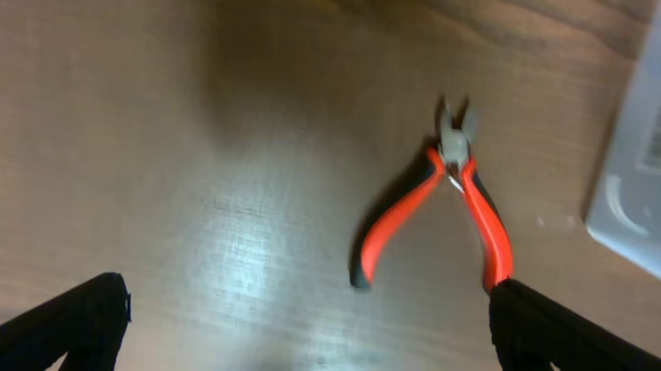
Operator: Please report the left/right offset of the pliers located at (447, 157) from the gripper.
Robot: 6.9 centimeters to the right
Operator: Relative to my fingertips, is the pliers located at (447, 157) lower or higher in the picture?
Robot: Higher
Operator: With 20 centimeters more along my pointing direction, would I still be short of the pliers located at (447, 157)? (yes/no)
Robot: No
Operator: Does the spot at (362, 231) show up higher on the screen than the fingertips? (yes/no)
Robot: Yes
